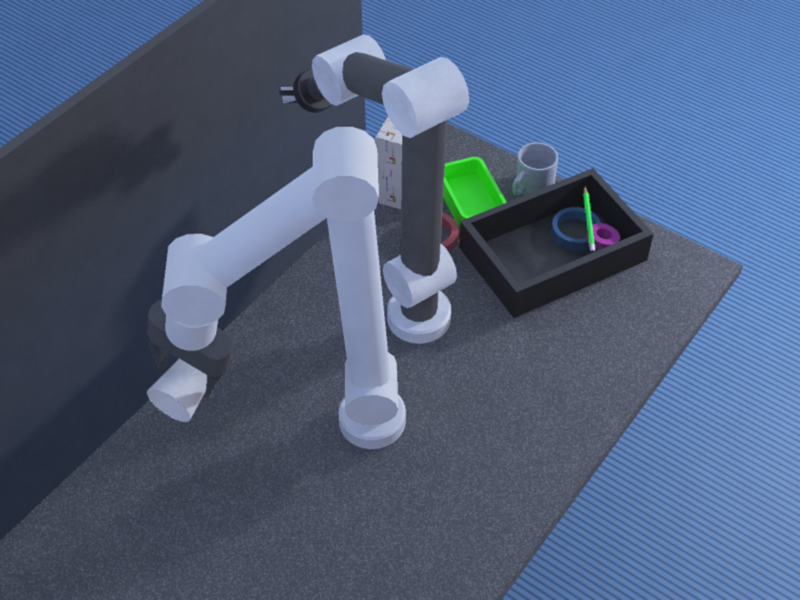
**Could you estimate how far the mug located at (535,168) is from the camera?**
roughly 2.41 meters

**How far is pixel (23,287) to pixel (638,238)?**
roughly 1.10 meters

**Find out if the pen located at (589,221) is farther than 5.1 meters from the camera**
no

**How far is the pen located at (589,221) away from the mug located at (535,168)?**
roughly 0.23 meters

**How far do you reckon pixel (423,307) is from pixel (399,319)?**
roughly 0.06 meters

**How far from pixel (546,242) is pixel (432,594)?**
roughly 0.77 meters

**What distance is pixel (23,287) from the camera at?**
roughly 2.00 meters

